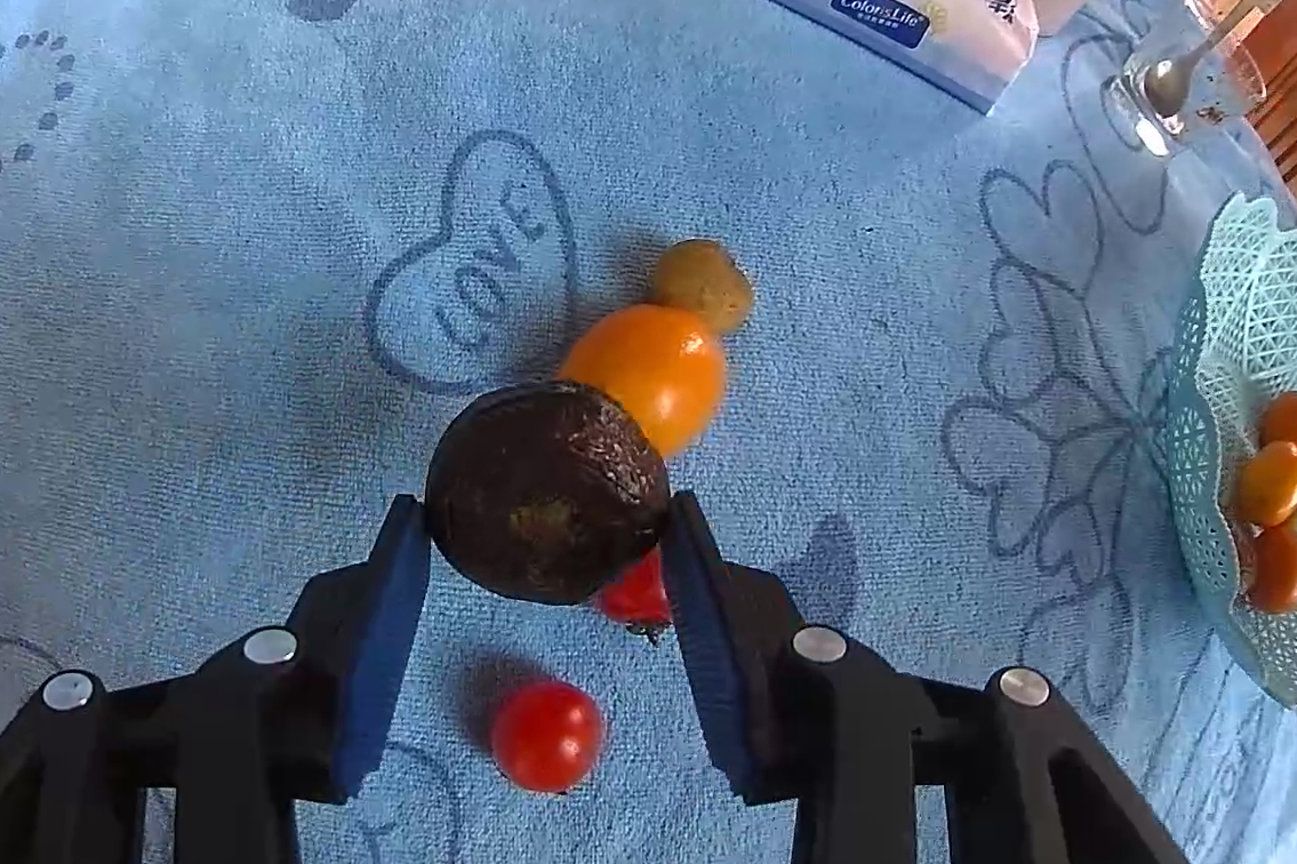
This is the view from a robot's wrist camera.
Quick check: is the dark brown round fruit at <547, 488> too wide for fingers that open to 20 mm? yes
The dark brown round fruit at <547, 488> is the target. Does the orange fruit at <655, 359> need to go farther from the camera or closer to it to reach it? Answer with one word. closer
